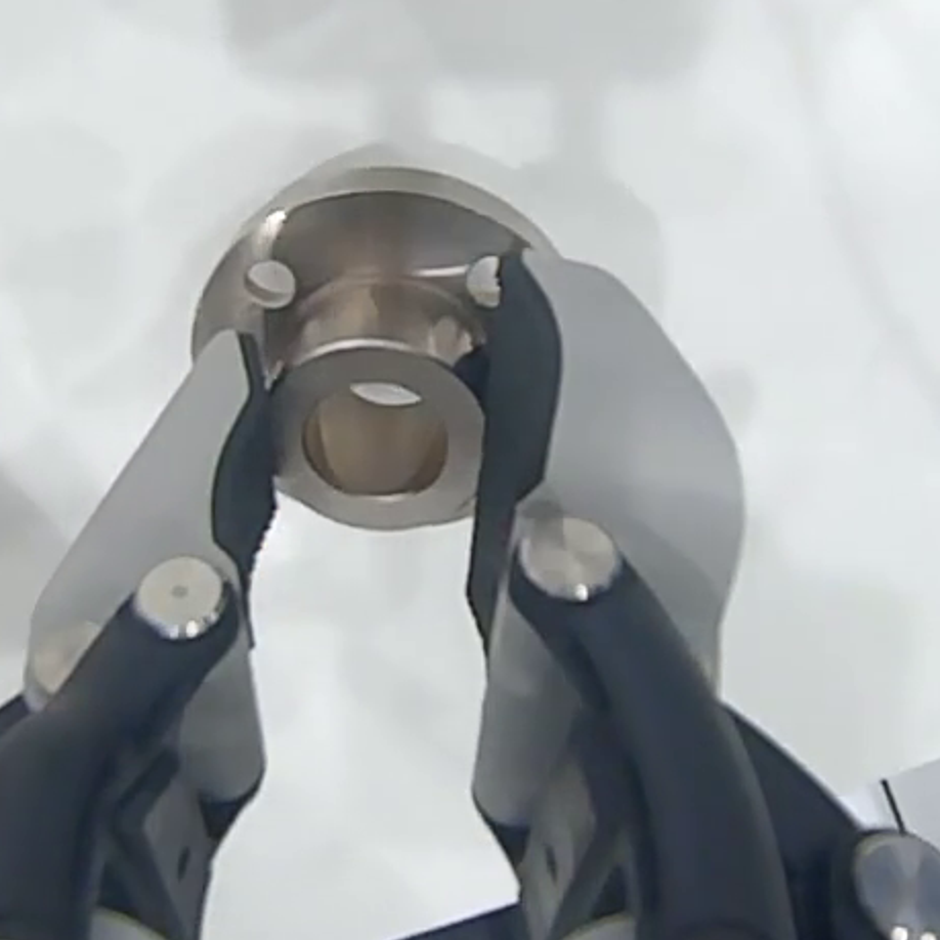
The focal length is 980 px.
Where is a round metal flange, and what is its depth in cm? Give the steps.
Location: (363, 277)
Endpoints: (305, 505), (405, 168)
Span in the image = √((405 - 305)² + (505 - 168)²) = 352 px
Physical span ≈ 4.7 cm
Distance from the camera = focal length × physical span / span in the image = 980 × 4.7 / 352 = 13.1 cm
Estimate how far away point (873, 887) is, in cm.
6.6
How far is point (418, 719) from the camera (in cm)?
19.9
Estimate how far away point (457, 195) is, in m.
0.126
